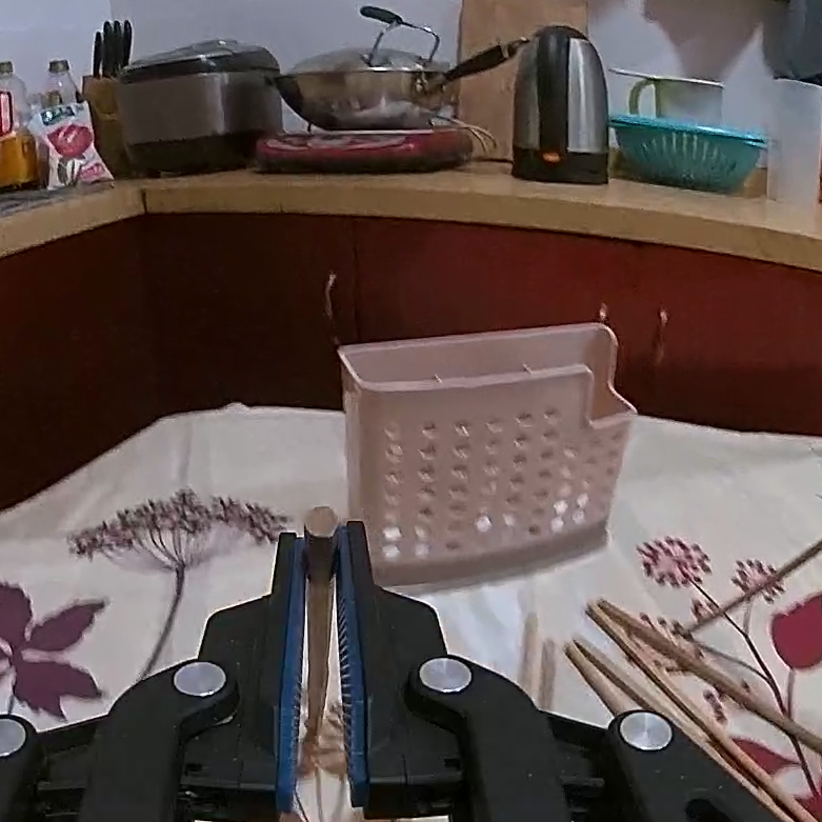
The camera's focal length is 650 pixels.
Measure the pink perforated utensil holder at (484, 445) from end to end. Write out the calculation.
True size ≈ 15.4 cm
Opposite edges: (481, 335), (502, 571)
Size in the image = √((502 − 481)² + (571 − 335)²) = 237 px
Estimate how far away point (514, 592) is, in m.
0.389
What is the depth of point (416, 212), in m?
0.772
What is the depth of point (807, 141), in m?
0.768
